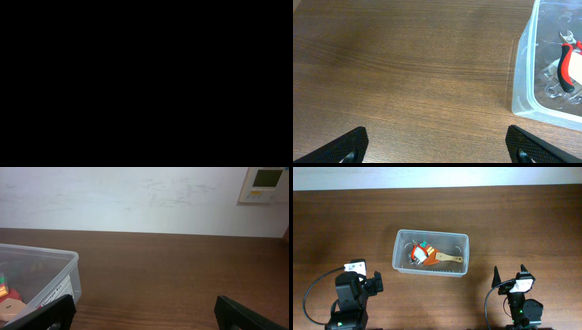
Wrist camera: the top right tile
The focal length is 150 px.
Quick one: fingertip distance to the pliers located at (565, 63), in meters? ~0.246 meters
